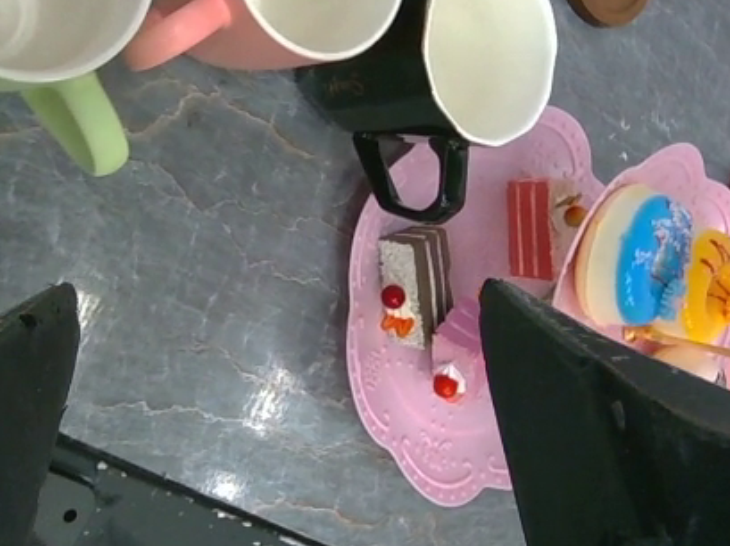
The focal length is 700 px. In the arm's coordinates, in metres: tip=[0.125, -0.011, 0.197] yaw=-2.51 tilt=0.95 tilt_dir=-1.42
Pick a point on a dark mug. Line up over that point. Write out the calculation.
Dark mug: pixel (459, 74)
Where the gripper would land: (44, 235)
Error right in the image ≈ 0.184 m
Error up in the image ≈ 0.077 m
Image right, in the arm's axes = (cos(yaw), sin(yaw)) = (cos(-2.51), sin(-2.51)) = (-0.807, -0.590)
Image up, in the arm's axes = (-sin(yaw), cos(yaw)) = (0.590, -0.807)
Move = error right × image right + error up × image up = 0.184 × (-0.807, -0.590) + 0.077 × (0.590, -0.807) = (-0.103, -0.171) m
Goal = tip + move = (0.125, -0.011) + (-0.103, -0.171) = (0.022, -0.182) m
Length of the move = √((-0.103)² + (-0.171)²) = 0.200 m
Lined up to begin with (within 0.02 m)? 0.200 ≥ 0.02, so no
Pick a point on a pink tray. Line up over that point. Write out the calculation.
Pink tray: pixel (443, 443)
Where the gripper would land: (44, 235)
Error right in the image ≈ 0.244 m
Error up in the image ≈ -0.145 m
Image right, in the arm's axes = (cos(yaw), sin(yaw)) = (cos(-2.51), sin(-2.51)) = (-0.807, -0.590)
Image up, in the arm's axes = (-sin(yaw), cos(yaw)) = (0.590, -0.807)
Move = error right × image right + error up × image up = 0.244 × (-0.807, -0.590) + (-0.145) × (0.590, -0.807) = (-0.282, -0.027) m
Goal = tip + move = (0.125, -0.011) + (-0.282, -0.027) = (-0.157, -0.038) m
Length of the move = √((-0.282)² + (-0.027)²) = 0.283 m
Lined up to begin with (within 0.02 m)? 0.283 ≥ 0.02, so no
